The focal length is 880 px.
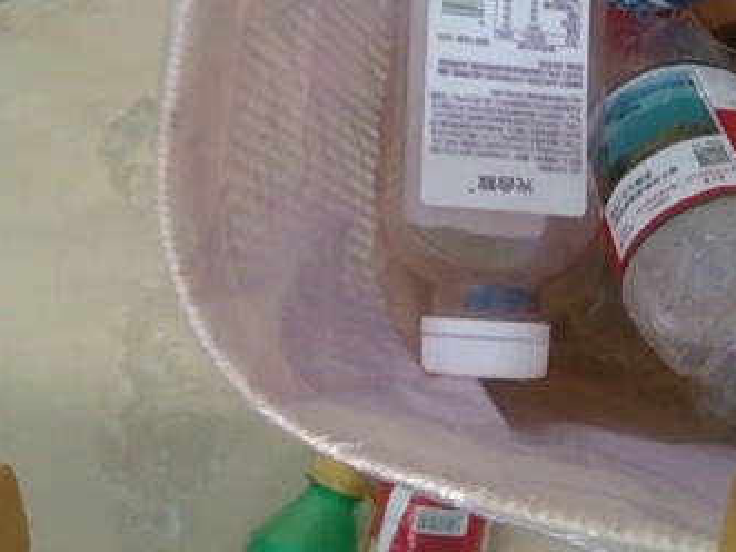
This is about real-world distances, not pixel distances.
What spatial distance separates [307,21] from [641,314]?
129 mm

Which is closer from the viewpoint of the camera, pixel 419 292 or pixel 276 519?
pixel 419 292

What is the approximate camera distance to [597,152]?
279 millimetres

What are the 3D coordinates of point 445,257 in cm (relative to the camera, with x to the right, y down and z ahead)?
(2.4, -0.6, 26.8)

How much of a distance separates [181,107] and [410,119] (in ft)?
0.271

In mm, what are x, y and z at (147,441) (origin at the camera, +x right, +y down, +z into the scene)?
(-137, 102, 557)

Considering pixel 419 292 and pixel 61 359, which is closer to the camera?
pixel 419 292

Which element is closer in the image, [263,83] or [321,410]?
[321,410]

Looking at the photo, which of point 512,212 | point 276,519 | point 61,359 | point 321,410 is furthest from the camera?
point 61,359

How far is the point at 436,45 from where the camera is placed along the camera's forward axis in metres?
0.267

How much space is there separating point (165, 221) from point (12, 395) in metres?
0.466

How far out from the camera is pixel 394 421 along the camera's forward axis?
7.03 inches

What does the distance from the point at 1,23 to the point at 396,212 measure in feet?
1.849

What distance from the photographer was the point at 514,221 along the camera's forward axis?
0.265 meters

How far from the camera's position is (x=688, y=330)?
0.809 ft

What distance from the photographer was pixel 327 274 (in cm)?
25.5

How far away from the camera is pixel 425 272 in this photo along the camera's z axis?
0.278 metres

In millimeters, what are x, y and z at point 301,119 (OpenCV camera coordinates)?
(-20, -46, 254)

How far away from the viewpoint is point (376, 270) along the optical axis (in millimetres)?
289

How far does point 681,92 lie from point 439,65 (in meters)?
0.076

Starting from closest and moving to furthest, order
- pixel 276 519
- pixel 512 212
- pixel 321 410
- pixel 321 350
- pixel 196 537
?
pixel 321 410 → pixel 321 350 → pixel 512 212 → pixel 276 519 → pixel 196 537

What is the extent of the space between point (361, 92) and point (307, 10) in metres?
0.041

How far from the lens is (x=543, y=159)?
0.267 m
